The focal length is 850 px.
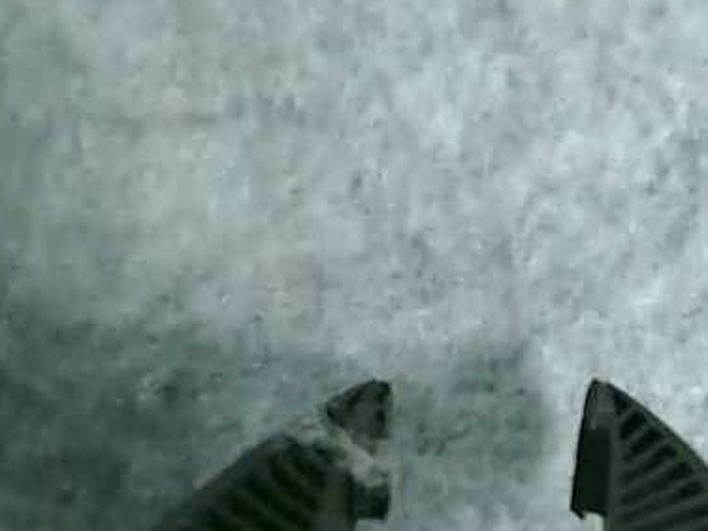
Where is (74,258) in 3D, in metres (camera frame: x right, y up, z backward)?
(-0.045, 0.001, -0.145)

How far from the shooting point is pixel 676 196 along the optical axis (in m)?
0.137

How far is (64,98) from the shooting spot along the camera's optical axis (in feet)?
0.491

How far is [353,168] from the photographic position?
0.470 ft

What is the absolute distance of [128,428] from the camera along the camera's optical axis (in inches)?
5.52

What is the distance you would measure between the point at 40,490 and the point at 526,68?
0.341 ft

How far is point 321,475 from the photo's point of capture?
0.108m

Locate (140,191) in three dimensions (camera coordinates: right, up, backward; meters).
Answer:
(-0.035, 0.012, -0.146)

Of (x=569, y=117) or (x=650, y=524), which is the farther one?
(x=569, y=117)

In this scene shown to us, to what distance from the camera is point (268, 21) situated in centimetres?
14.9

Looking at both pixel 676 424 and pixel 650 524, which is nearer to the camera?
pixel 650 524

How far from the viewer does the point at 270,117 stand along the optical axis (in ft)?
0.479

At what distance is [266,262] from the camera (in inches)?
5.59

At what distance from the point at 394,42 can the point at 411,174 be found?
0.024 m

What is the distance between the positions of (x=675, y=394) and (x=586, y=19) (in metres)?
0.066

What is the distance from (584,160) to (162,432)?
0.081m

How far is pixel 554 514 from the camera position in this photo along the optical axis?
0.430 ft

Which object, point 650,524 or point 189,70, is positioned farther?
point 189,70

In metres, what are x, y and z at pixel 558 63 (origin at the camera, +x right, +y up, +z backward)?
(0.035, 0.035, -0.143)

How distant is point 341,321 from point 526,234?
0.034 meters

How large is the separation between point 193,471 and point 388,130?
0.063 metres
